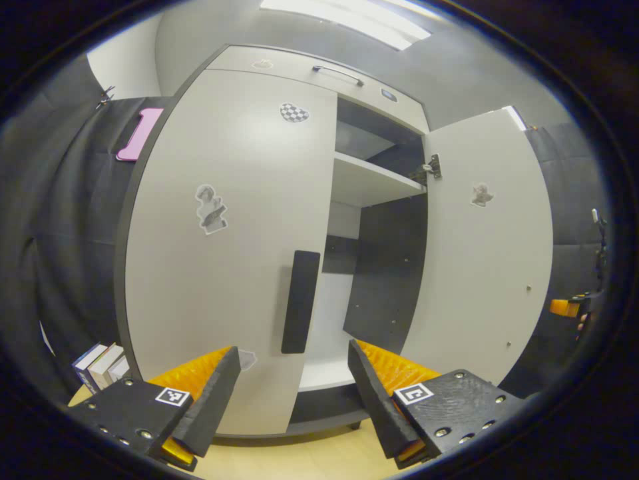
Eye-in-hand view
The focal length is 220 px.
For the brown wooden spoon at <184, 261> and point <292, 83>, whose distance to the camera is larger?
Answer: no brown wooden spoon in this image
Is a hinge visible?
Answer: yes
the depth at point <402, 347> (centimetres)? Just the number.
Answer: 40.9
